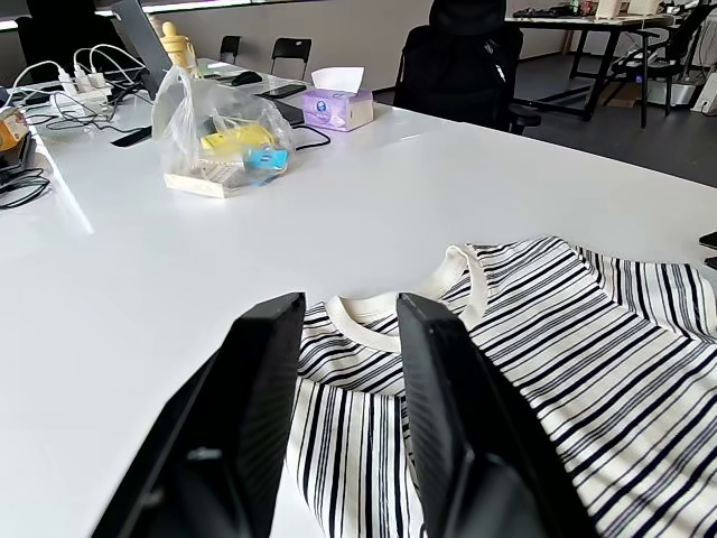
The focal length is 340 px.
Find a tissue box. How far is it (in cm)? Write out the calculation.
Position in the image: (329, 109)
Edges: (304, 110), (372, 110)
Size in the image = 372 - 304 = 68 px
True size ~ 14.5 cm
Depth = focal length * true size / size in the image = 340 * 14.5 / 68 = 72.5 cm
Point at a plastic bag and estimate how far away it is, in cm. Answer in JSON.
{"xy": [217, 133], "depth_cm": 47.4}
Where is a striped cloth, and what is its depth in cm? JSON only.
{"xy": [603, 341], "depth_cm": 25.9}
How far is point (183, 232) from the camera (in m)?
0.410
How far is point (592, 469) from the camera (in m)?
0.190
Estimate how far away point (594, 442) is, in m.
0.201
